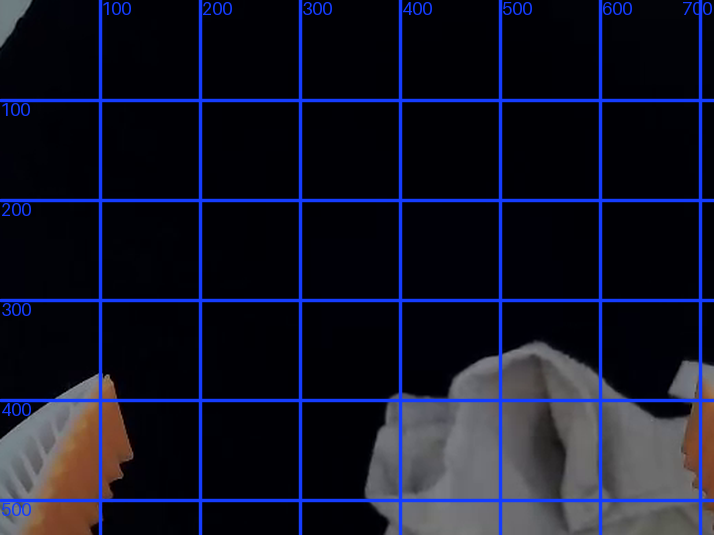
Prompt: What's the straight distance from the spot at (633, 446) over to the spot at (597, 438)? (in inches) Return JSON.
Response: {"result_in": 1.0}

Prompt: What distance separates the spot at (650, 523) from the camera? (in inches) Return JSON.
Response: {"result_in": 13.8}

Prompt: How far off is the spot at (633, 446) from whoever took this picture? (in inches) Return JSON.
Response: {"result_in": 14.1}

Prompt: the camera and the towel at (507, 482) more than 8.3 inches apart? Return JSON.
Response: {"result": true}

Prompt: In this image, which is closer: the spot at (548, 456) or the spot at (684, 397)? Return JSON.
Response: {"result": "spot at (548, 456)"}

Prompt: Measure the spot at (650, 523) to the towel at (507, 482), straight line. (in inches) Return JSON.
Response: {"result_in": 3.6}

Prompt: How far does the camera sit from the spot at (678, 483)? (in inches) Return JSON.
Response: {"result_in": 13.9}

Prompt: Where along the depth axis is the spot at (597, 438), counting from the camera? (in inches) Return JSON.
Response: {"result_in": 13.8}

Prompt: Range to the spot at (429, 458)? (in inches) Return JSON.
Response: {"result_in": 13.8}

